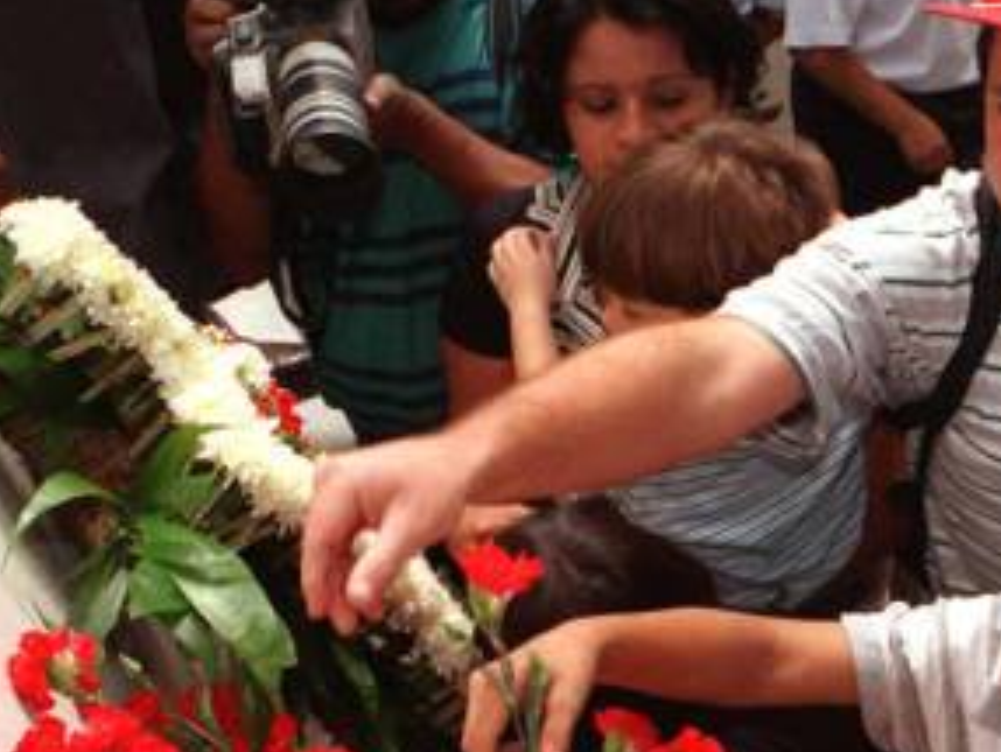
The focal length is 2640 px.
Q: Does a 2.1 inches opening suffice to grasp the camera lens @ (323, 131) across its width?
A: nope
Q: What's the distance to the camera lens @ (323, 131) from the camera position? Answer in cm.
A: 259.5 centimeters
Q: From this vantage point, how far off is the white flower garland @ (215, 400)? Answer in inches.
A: 85.7 inches
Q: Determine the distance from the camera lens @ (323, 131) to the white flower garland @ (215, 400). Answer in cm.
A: 51.8 centimeters
